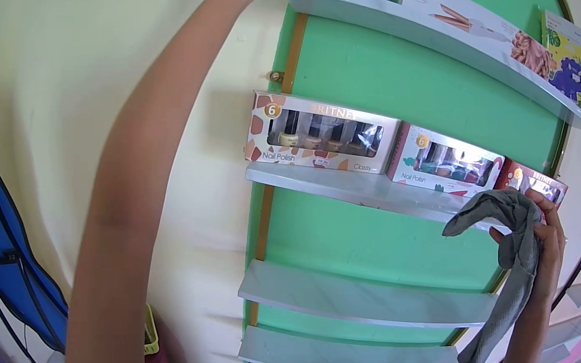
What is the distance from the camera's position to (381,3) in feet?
0.74

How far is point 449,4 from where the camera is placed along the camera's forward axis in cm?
23.6

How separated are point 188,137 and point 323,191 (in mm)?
281

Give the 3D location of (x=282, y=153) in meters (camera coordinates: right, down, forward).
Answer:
(-0.011, -0.037, 0.339)

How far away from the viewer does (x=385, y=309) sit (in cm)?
40.2

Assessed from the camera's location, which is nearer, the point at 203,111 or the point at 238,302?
the point at 203,111

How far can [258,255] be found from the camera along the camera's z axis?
1.631 feet

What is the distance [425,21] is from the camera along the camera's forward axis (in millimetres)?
227

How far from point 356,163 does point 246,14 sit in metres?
0.31

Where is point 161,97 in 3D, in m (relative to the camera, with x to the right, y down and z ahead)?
(-0.092, -0.058, 0.158)

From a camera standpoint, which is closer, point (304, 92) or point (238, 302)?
point (304, 92)

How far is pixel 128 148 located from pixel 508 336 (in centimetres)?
41.8

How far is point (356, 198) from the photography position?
0.31m

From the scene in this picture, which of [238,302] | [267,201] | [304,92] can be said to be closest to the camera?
[304,92]

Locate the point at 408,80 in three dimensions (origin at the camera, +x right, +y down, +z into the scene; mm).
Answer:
(189, -166, 362)

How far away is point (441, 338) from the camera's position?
1.824 feet

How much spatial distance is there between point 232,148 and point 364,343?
1.904 feet

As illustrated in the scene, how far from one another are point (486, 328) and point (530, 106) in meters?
0.44

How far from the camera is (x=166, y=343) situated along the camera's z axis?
0.71 meters

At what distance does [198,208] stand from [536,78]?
63.2cm

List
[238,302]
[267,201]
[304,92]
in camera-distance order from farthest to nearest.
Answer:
[238,302]
[267,201]
[304,92]

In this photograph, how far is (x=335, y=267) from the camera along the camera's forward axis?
0.49m

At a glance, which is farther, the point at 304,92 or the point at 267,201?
the point at 267,201
